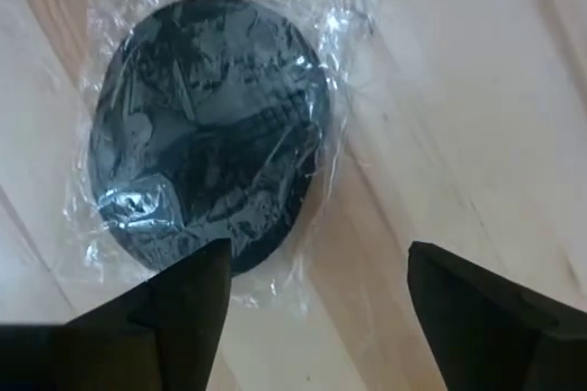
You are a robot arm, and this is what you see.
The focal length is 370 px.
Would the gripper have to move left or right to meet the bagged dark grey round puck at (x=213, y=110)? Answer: left
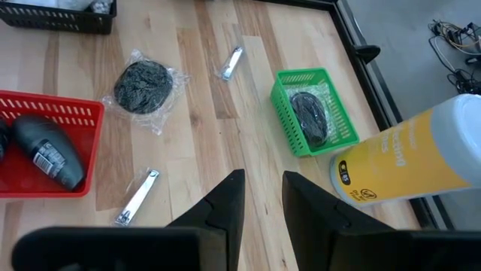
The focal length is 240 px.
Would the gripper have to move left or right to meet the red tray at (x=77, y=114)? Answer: left
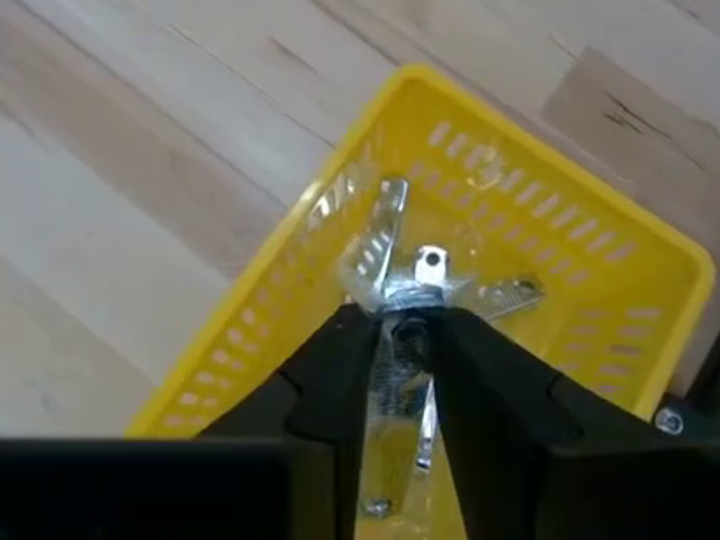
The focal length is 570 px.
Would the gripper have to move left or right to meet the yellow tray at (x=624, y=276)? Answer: right
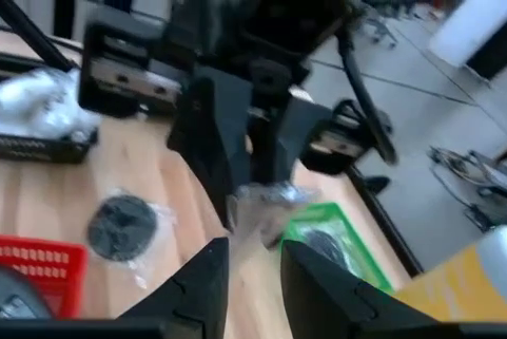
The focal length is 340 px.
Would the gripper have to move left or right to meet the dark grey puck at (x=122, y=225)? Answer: left
